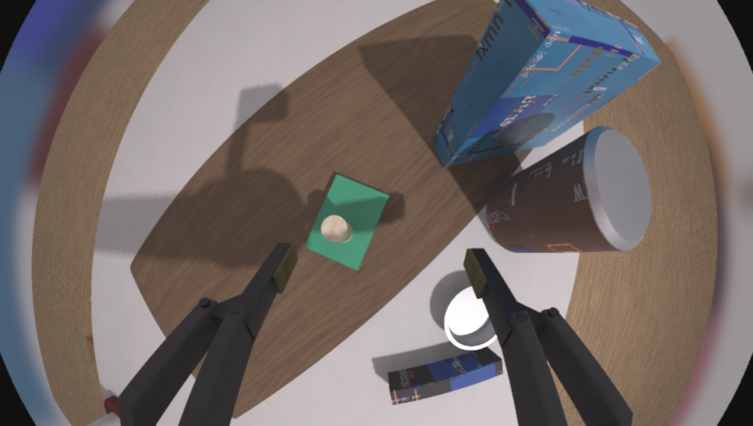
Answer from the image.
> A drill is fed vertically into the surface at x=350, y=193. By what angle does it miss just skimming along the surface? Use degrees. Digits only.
90
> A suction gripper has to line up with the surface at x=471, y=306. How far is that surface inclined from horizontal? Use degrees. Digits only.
0
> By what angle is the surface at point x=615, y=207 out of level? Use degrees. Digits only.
0
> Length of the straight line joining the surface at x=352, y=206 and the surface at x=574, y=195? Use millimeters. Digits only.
148
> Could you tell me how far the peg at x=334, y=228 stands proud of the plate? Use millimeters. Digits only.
38
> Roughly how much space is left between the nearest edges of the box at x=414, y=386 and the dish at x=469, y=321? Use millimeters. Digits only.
10
